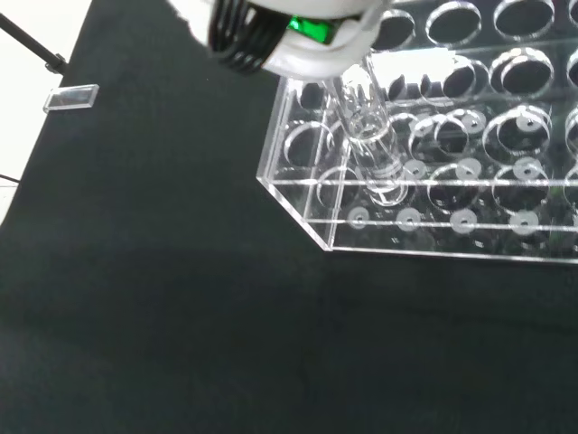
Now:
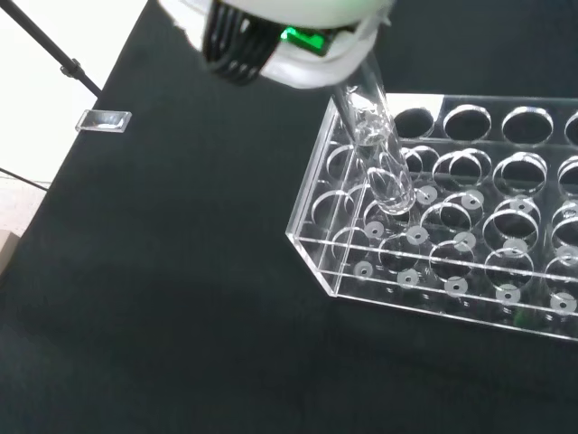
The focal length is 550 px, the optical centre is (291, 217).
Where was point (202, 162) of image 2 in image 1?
[176, 125]
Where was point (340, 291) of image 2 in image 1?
[336, 243]
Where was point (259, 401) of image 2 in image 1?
[258, 373]
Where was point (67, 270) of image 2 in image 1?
[45, 259]
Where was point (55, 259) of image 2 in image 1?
[33, 249]
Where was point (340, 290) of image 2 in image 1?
[335, 242]
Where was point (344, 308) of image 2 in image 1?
[341, 261]
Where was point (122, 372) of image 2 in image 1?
[110, 360]
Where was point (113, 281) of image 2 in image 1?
[93, 264]
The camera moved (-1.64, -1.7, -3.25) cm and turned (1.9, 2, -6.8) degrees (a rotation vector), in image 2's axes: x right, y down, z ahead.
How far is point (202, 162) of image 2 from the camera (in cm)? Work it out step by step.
Match in image 1: (176, 125)
Lens distortion: small
Corrected for the turn = (176, 125) rotated by (-1.9, -2, 6.8) degrees = (167, 129)
Parallax in x = 167 - 202 = -35 px
Pixels from centre = 167 - 291 = -124 px
Depth = (focal length * move right - pixels from centre * move ahead) / parallax = (550 * (-1.64) - (-124) * (-3.25)) / (-35) = (-902 - 403) / (-35) = -1305 / (-35) = 37.3 cm
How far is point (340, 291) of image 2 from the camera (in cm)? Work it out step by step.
Match in image 1: (336, 243)
Lens distortion: small
Corrected for the turn = (336, 243) rotated by (-1.9, -2, 6.8) degrees = (312, 265)
Parallax in x = 312 - 340 = -28 px
Pixels from centre = 312 - 291 = 21 px
Depth = (focal length * move right - pixels from centre * move ahead) / parallax = (550 * (-1.64) - 21 * (-3.25)) / (-28) = (-902 - (-68.25)) / (-28) = -833.75 / (-28) = 29.8 cm
